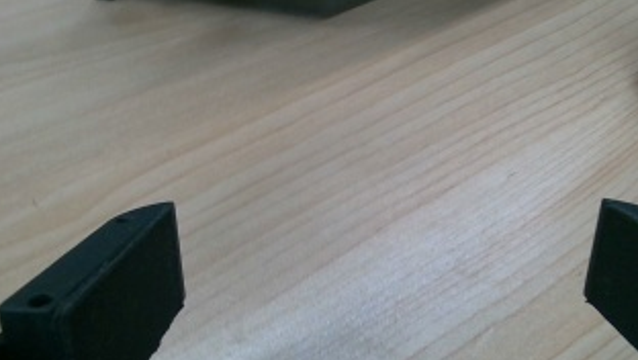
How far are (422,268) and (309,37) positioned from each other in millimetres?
134

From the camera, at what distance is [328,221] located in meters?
0.174

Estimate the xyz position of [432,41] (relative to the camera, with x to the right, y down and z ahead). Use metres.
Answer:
(0.058, -0.070, 0.226)

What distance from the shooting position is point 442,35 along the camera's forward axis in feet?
0.747

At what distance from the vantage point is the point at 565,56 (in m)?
0.215

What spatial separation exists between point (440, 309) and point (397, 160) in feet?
0.212

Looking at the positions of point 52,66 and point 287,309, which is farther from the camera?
point 52,66

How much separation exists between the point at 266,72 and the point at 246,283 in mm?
108

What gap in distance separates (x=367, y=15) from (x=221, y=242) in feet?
0.475

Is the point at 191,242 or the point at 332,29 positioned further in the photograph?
the point at 332,29

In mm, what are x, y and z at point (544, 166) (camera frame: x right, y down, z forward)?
(94, -6, 181)

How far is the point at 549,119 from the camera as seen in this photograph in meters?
0.195

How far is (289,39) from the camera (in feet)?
0.762

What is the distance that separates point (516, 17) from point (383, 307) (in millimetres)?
173

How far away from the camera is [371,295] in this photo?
0.157 metres

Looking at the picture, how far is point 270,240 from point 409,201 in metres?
0.057

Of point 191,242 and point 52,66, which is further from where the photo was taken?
point 52,66

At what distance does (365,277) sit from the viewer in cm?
16.1

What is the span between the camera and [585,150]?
0.604 ft

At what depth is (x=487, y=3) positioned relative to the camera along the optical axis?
0.786 feet

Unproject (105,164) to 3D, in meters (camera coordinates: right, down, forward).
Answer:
(-0.094, -0.007, 0.199)
